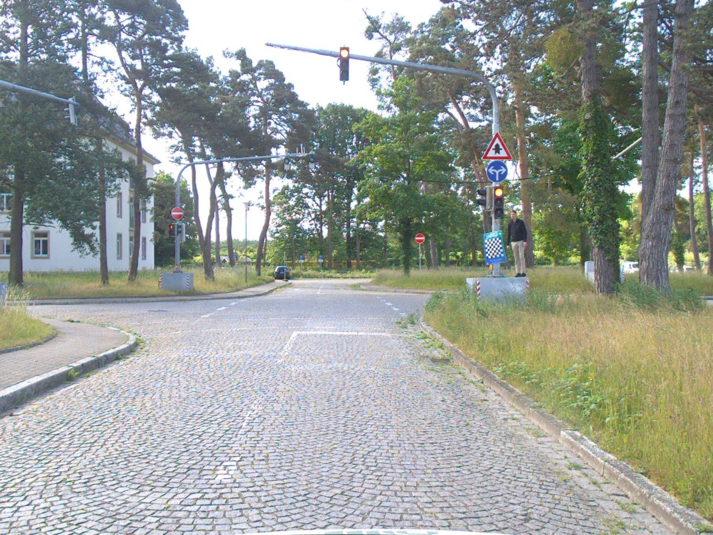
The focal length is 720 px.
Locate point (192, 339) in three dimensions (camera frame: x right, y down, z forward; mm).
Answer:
(-3586, 1495, 15684)

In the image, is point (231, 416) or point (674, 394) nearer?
point (674, 394)

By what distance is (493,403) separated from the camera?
8.67 m

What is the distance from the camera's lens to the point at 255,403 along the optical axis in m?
7.89

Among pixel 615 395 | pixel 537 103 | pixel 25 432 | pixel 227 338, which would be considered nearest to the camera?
pixel 615 395

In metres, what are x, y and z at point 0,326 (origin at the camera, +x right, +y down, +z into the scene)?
(-6.66, 1.05, 13.37)

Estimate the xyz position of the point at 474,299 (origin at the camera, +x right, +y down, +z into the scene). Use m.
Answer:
(2.97, 0.77, 18.15)

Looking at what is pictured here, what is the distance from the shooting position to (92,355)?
1191cm

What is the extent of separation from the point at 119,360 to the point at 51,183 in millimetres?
29910

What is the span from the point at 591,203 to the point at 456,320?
7.08m

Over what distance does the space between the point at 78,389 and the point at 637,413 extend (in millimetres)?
7011

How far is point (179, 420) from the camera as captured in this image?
23.5ft

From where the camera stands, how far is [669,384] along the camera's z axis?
6301 millimetres

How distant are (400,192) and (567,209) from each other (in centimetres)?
1071

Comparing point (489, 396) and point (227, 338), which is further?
point (227, 338)

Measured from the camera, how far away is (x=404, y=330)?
698 inches

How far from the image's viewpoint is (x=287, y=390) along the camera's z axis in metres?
8.77

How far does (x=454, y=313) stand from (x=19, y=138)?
2386 cm

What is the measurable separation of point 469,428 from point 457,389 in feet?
8.08

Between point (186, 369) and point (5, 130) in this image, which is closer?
point (186, 369)

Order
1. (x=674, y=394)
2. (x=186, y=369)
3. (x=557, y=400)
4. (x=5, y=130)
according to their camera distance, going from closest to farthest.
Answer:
(x=674, y=394) → (x=557, y=400) → (x=186, y=369) → (x=5, y=130)

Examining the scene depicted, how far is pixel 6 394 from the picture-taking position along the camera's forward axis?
27.8 feet

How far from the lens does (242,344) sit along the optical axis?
14.0m
